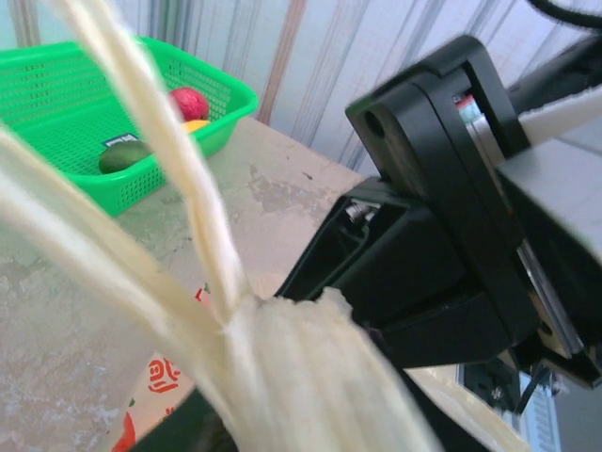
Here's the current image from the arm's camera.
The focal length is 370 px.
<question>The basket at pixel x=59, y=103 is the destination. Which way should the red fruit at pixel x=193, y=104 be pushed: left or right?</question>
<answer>left</answer>
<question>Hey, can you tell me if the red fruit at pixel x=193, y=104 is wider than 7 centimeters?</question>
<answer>No.</answer>
